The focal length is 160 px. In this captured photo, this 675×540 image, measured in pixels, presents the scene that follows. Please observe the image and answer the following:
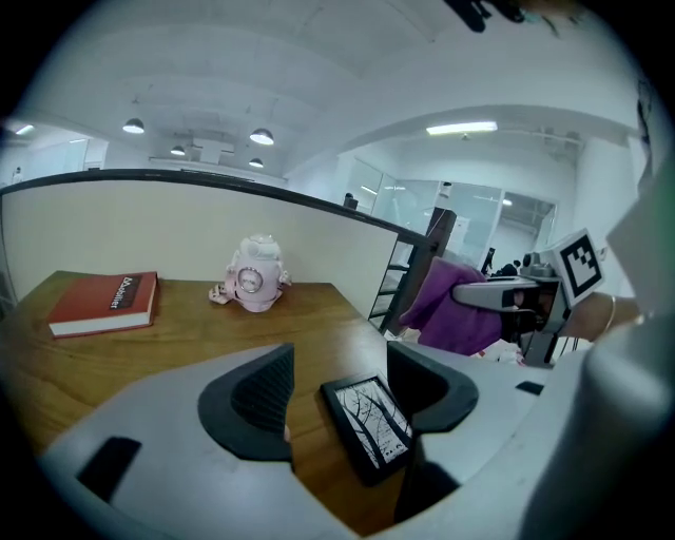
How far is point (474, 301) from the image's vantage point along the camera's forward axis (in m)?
0.150

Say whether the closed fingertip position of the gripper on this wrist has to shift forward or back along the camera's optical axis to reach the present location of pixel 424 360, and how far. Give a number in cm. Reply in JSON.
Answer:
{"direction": "back", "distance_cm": 4.7}

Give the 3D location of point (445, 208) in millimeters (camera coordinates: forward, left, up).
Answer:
(1065, -827, 458)

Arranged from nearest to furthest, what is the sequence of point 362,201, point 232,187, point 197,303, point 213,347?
point 213,347 < point 197,303 < point 232,187 < point 362,201

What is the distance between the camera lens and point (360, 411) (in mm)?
177

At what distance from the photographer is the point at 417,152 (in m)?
3.148

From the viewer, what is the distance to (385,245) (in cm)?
67.8

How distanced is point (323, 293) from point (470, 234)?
3184 mm

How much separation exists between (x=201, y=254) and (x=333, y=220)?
399 millimetres

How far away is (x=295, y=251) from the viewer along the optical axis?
1.576 ft

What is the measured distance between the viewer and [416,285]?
115.1 centimetres

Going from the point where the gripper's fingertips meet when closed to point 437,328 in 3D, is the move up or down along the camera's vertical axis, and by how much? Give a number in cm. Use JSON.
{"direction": "down", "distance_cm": 2.8}

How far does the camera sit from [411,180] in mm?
3442

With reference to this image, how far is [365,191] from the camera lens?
143.01 inches

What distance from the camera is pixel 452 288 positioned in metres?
0.176

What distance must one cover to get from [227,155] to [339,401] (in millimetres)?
6469

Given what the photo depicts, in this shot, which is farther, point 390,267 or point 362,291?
point 390,267

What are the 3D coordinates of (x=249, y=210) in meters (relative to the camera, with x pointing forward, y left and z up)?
(0.366, 0.235, 0.146)

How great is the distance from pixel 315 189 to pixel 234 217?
382.0 centimetres

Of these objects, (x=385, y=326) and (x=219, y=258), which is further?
(x=385, y=326)

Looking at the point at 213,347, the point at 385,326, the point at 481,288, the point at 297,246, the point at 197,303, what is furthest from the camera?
the point at 385,326

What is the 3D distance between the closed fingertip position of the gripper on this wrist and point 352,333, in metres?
0.272

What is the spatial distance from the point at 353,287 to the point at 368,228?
0.256 m

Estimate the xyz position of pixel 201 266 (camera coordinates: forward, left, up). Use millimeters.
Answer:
(347, 371, 1)

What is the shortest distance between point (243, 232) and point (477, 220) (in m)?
3.437

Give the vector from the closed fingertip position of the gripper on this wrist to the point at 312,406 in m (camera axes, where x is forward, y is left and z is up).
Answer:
(0.069, 0.046, -0.144)
